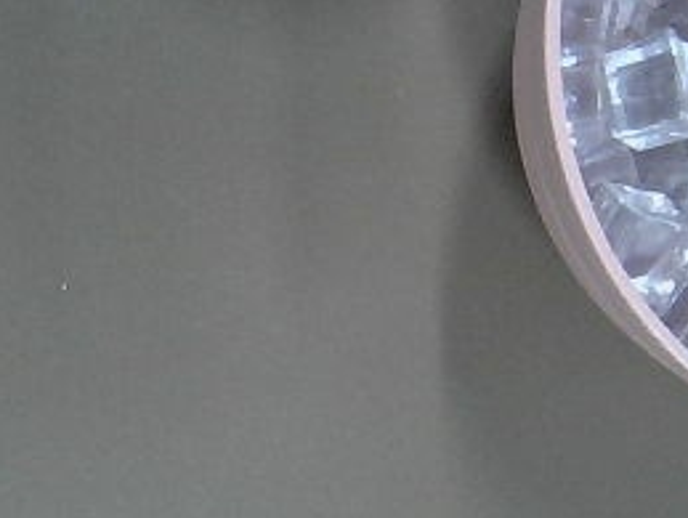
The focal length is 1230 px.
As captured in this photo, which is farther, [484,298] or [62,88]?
[484,298]

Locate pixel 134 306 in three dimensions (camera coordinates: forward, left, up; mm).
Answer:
(360, 62, -14)

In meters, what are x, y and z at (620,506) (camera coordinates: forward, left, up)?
(0.392, -0.085, -0.077)

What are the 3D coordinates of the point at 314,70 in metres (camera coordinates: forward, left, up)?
(0.376, 0.009, 0.056)

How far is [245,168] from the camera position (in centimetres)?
37.0

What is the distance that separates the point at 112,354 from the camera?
0.358 meters

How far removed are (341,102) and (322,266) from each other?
0.050m

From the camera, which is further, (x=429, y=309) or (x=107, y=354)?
(x=429, y=309)

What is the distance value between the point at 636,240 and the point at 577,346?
0.073m

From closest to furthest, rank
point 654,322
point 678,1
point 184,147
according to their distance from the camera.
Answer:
point 654,322 → point 678,1 → point 184,147

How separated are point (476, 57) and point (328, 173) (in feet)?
0.189

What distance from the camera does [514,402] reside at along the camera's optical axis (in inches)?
15.20

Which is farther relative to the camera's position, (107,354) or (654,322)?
(107,354)

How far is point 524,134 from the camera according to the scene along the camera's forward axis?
332 millimetres

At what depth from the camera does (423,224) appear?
0.382 meters

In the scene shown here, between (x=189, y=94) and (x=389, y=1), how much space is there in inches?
2.61

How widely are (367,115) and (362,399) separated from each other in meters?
0.086

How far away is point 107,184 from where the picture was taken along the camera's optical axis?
1.182 feet

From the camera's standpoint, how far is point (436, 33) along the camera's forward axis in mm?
385

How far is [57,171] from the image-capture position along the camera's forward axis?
1.171ft

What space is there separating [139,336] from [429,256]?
0.299 feet

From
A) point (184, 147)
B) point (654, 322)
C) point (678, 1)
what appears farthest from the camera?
point (184, 147)

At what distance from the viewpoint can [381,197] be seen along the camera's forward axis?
14.92 inches
